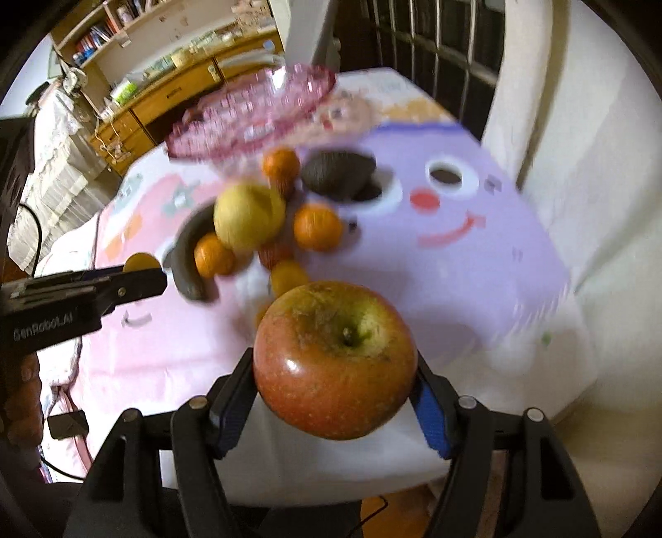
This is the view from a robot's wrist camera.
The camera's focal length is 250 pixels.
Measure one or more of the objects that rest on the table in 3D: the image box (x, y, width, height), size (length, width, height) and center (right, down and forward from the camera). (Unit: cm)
1. dark green avocado: [301, 150, 76, 52]; [7.2, 4.0, 5.1]; [1.0, -8.6, 24.1] cm

